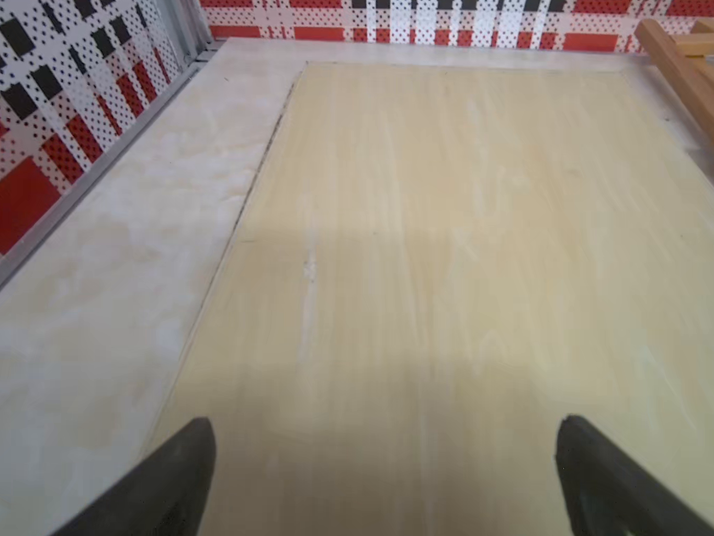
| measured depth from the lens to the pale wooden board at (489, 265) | 19.5 cm |
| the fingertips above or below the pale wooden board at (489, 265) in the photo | below |
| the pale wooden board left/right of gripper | right |
